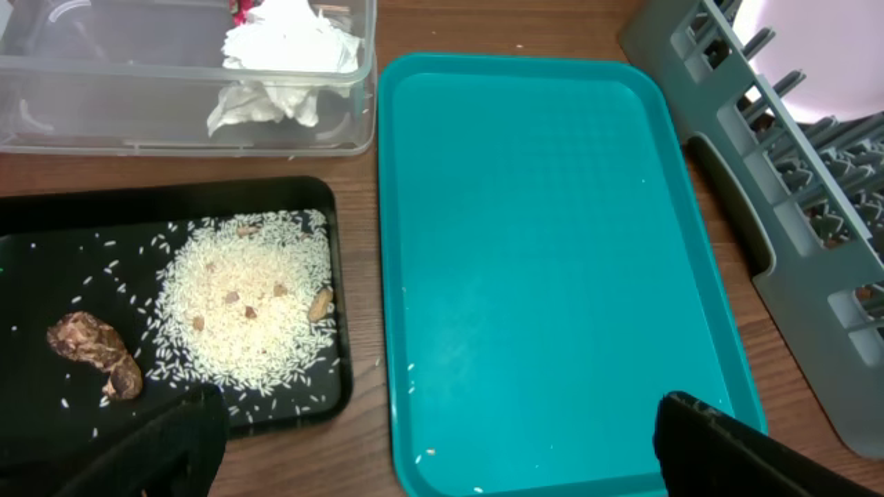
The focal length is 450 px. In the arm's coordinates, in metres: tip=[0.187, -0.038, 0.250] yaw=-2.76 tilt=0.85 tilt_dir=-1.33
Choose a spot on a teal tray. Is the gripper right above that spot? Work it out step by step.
Teal tray: pixel (557, 312)
Where the gripper would land: (384, 424)
Gap right in the picture ≈ 0.142 m
Gap up in the picture ≈ 0.090 m
Picture right, in the arm's axes = (cos(yaw), sin(yaw)) = (cos(-2.76), sin(-2.76)) = (-0.928, -0.372)
Picture up, in the arm's axes = (-sin(yaw), cos(yaw)) = (0.372, -0.928)
Move = gap right × picture right + gap up × picture up = 0.142 × (-0.928, -0.372) + 0.090 × (0.372, -0.928) = (-0.098, -0.136) m
Target = tip + move = (0.187, -0.038) + (-0.098, -0.136) = (0.089, -0.174) m
Length of the move = √((-0.098)² + (-0.136)²) = 0.168 m
Lined up (within 0.02 m)? 0.168 ≥ 0.02, so no
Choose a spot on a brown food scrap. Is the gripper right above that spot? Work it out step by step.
Brown food scrap: pixel (84, 340)
Where the gripper would land: (384, 424)
Gap right in the picture ≈ -0.204 m
Gap up in the picture ≈ 0.050 m
Picture right, in the arm's axes = (cos(yaw), sin(yaw)) = (cos(-2.76), sin(-2.76)) = (-0.928, -0.372)
Picture up, in the arm's axes = (-sin(yaw), cos(yaw)) = (0.372, -0.928)
Move = gap right × picture right + gap up × picture up = -0.204 × (-0.928, -0.372) + 0.050 × (0.372, -0.928) = (0.208, 0.029) m
Target = tip + move = (0.187, -0.038) + (0.208, 0.029) = (0.395, -0.009) m
Length of the move = √(0.208² + 0.029²) = 0.210 m
Lined up (within 0.02 m)? 0.210 ≥ 0.02, so no
